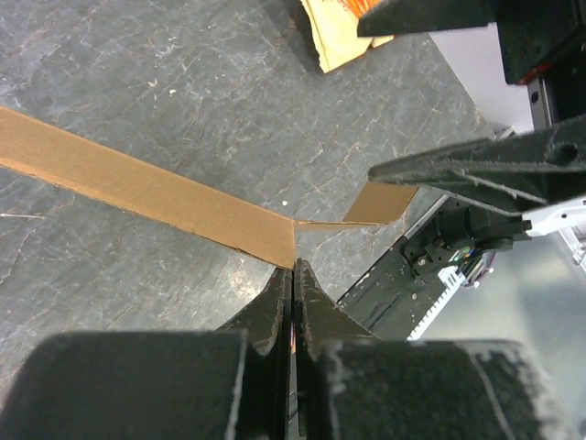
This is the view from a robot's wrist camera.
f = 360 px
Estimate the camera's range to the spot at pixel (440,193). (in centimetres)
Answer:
61.6 cm.
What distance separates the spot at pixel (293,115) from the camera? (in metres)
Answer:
0.525 m.
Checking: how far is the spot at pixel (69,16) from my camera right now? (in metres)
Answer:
0.423 m.
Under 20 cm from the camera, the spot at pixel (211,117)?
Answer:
No.
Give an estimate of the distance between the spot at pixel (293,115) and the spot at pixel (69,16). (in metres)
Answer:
0.298 m.
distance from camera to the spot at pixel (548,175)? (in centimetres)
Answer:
15.9 cm.
